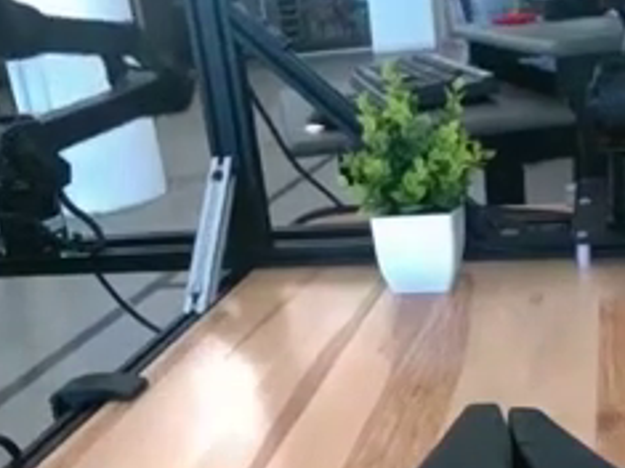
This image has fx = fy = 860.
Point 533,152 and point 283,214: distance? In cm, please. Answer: 31.7 centimetres
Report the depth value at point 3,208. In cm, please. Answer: 88.1 centimetres
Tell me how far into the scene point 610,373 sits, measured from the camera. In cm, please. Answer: 51.5 centimetres
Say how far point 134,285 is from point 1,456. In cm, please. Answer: 30.8 centimetres
